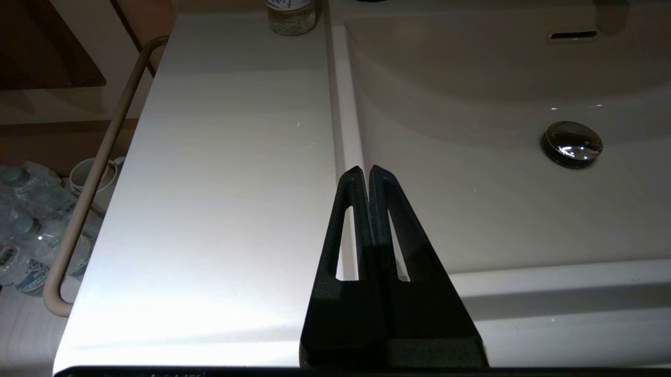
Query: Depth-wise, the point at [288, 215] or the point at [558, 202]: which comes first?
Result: The point at [288, 215].
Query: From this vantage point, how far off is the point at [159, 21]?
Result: 519 millimetres.
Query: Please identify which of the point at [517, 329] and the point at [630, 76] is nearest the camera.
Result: The point at [517, 329].
